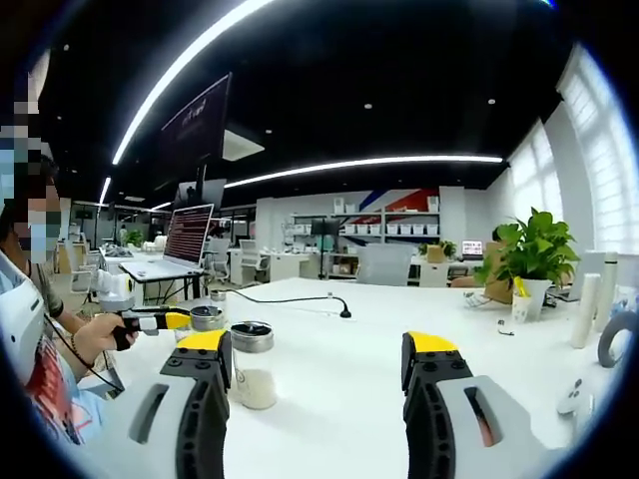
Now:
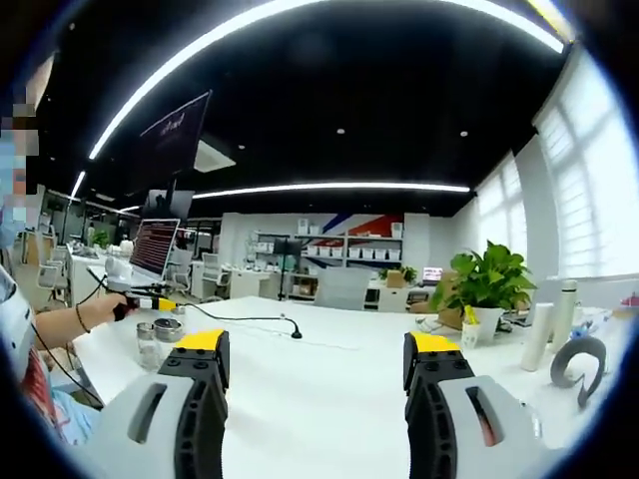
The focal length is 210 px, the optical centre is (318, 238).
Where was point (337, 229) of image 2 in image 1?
[374, 205]
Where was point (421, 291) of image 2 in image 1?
[461, 266]
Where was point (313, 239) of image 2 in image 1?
[349, 217]
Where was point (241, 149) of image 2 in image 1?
[268, 133]
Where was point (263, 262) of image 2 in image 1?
[301, 244]
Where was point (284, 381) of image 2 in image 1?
[336, 366]
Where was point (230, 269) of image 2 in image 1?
[268, 254]
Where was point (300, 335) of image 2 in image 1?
[348, 315]
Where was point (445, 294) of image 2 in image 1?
[494, 266]
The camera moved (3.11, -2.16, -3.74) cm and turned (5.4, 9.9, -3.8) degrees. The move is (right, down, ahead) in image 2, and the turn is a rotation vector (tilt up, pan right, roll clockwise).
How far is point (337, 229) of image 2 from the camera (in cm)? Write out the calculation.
In image 1: (374, 205)
Lens distortion: small
Corrected for the turn = (374, 205) rotated by (-5.4, -9.9, 3.8) degrees = (337, 228)
Disparity in y = 228 - 229 = -1 px, too small to triangulate
Estimated depth ≈ 558.3 cm
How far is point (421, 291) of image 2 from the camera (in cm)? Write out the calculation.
In image 1: (461, 266)
Lens distortion: too large to triangulate
Estimated depth ≈ 268.5 cm
